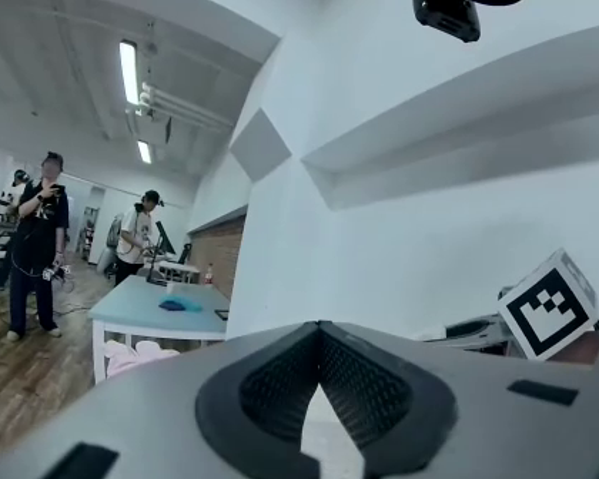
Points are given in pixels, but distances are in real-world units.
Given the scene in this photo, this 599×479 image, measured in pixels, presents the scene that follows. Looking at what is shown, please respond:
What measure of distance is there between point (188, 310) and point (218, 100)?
8.614 feet

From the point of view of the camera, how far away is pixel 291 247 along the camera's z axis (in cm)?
67.7

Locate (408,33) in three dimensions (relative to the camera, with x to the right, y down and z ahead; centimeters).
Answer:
(27.1, -51.8, 36.4)

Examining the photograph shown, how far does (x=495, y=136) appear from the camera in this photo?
1.066 feet

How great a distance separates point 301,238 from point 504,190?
55.7 cm

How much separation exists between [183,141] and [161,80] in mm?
1491

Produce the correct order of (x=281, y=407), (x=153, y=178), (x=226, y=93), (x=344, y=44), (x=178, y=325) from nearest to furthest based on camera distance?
(x=281, y=407) → (x=344, y=44) → (x=178, y=325) → (x=226, y=93) → (x=153, y=178)

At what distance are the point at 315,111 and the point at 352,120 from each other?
24.4cm

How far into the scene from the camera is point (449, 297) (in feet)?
1.265

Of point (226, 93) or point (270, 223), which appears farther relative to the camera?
point (226, 93)

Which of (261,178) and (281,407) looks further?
(261,178)

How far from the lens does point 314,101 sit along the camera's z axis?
71.3 cm

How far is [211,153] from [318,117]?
3884mm

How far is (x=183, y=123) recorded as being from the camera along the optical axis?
3.077m

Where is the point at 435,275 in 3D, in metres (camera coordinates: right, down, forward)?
(0.296, 0.085, 0.421)

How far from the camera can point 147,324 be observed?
819 millimetres

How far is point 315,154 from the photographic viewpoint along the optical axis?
657 millimetres

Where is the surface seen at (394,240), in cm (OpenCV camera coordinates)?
(24.6, 0.4, 53.1)

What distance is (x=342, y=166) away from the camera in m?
0.710

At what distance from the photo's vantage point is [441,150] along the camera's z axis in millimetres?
441

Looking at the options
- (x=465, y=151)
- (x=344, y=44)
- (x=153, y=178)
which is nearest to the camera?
(x=465, y=151)

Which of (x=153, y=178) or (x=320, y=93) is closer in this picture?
(x=320, y=93)

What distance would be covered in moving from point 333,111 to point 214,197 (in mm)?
2064
